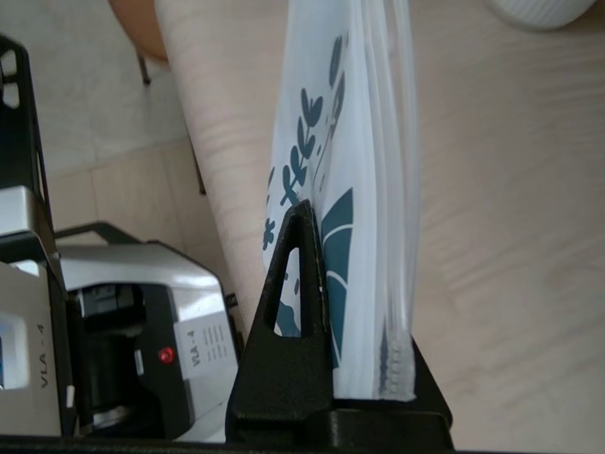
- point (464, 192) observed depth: 29.5 cm
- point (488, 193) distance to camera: 29.5 cm
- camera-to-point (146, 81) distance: 134.2 cm
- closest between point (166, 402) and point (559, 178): point (559, 178)
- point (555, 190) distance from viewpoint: 29.9 cm
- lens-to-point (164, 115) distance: 129.9 cm
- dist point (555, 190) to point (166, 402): 70.0 cm
